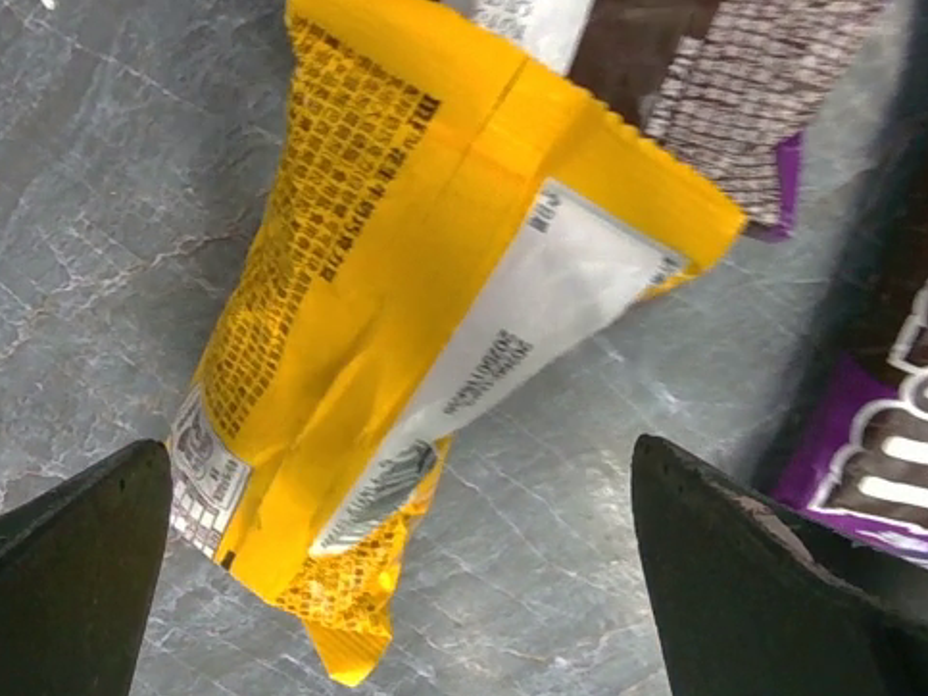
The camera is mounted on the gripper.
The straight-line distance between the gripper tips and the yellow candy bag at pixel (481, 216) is 5.5cm.
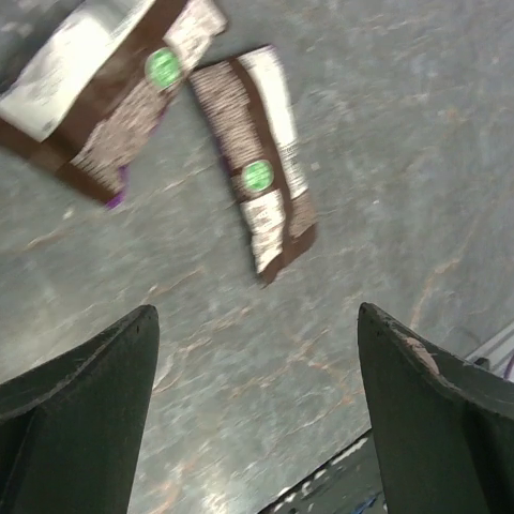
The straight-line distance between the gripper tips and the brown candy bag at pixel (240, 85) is 14.1cm.
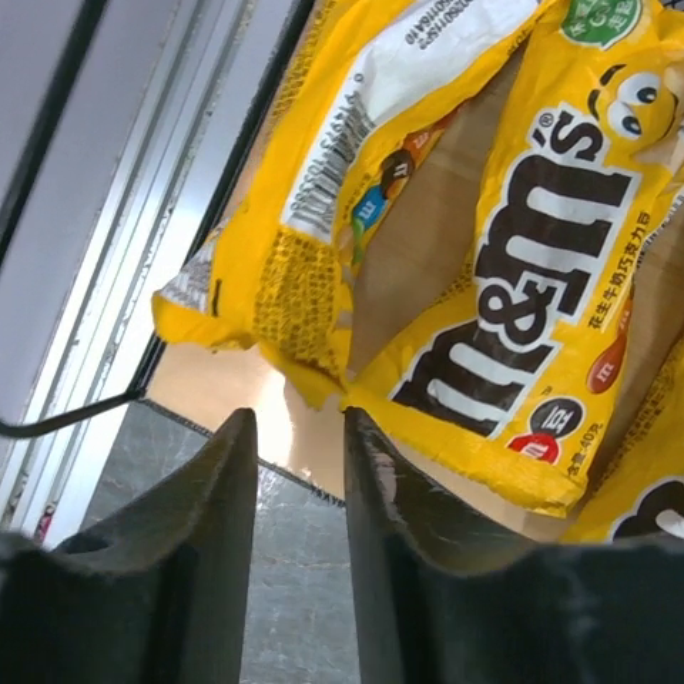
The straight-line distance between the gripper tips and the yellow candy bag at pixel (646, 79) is 10.7cm.
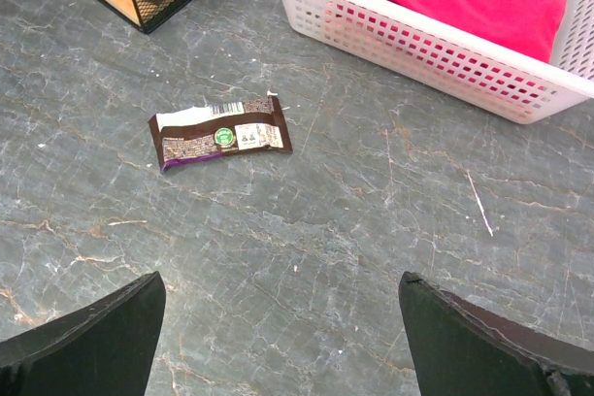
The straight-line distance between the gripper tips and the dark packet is 27.3cm.
